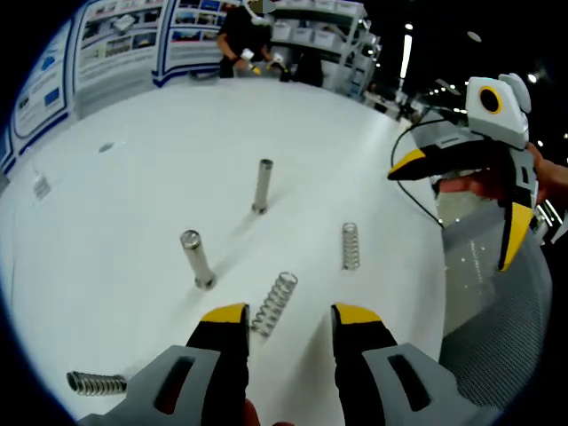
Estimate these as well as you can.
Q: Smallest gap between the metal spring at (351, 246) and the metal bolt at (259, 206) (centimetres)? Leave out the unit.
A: 8.1
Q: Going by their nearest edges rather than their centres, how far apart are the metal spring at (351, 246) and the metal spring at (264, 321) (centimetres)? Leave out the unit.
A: 4.9
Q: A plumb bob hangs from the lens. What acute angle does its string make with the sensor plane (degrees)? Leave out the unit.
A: 44
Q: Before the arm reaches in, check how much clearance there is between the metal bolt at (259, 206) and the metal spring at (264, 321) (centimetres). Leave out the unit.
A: 6.8
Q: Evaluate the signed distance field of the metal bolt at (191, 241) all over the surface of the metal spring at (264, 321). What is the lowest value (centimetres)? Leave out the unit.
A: 3.9
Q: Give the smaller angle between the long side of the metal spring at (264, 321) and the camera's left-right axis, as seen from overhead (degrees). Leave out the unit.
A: 64
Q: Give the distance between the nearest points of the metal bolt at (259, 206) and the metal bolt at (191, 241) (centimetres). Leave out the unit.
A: 8.0
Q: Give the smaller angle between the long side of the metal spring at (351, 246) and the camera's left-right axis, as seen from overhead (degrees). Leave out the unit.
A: 87
